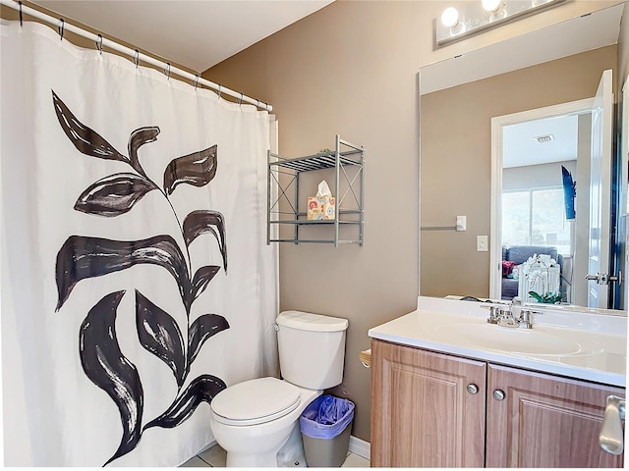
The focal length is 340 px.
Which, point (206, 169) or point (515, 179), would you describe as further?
point (206, 169)

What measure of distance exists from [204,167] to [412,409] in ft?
4.98

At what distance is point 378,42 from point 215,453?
2.36 metres

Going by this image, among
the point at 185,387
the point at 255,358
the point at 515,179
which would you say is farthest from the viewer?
the point at 255,358

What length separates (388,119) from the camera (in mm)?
1718

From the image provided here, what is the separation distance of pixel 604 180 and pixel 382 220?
0.88 meters

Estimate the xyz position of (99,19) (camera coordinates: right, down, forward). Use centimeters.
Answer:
(-125, -126, 197)

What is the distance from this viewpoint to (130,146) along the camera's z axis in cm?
155

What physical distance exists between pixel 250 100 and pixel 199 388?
5.43 ft

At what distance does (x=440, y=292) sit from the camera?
5.18ft

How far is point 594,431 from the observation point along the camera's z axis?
35.5 inches

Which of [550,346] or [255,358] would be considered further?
[255,358]

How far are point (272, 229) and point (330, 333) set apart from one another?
2.55ft

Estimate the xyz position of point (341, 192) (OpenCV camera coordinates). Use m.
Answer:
(0.15, -0.24, 1.90)

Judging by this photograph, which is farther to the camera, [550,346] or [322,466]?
[322,466]

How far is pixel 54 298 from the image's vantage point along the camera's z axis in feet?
4.34

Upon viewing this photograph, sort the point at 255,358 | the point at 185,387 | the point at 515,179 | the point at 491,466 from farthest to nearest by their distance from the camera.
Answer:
the point at 255,358, the point at 185,387, the point at 515,179, the point at 491,466

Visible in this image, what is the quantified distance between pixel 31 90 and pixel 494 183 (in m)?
1.88

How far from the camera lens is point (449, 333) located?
1.34 metres

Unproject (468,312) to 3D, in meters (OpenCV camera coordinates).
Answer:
(0.68, 0.34, 1.50)

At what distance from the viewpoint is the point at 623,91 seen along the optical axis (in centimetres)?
118

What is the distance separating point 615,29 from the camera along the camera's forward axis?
4.03 feet

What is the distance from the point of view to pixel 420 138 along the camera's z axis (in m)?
1.62
